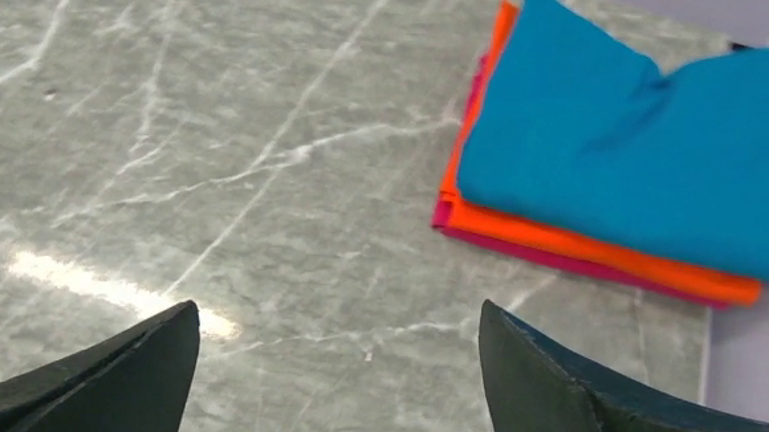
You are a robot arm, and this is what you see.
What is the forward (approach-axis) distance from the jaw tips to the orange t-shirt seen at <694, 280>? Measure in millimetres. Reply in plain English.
The orange t-shirt seen at <694, 280> lies ahead of the gripper tips, along the gripper axis, by 150 mm.
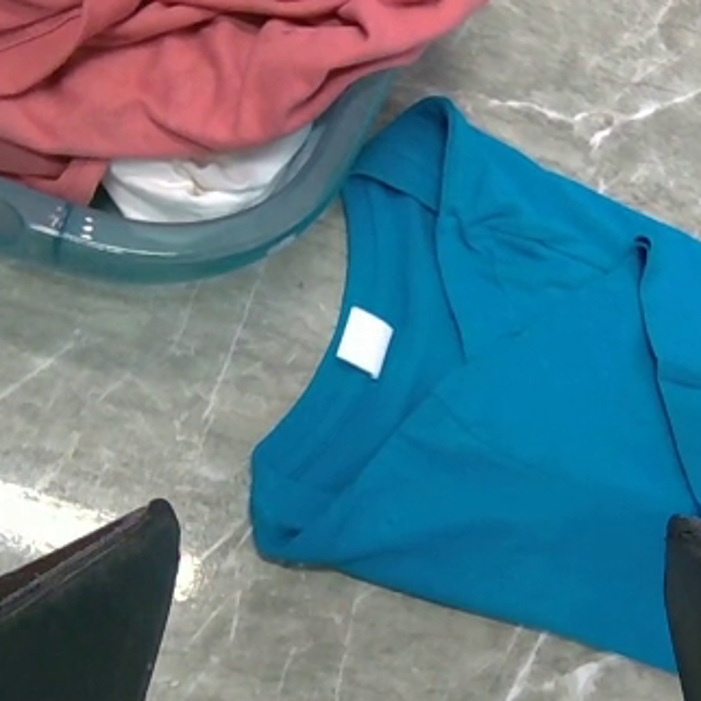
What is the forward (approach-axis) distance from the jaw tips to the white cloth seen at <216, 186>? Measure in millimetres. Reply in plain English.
The white cloth seen at <216, 186> lies ahead of the gripper tips, along the gripper axis, by 219 mm.
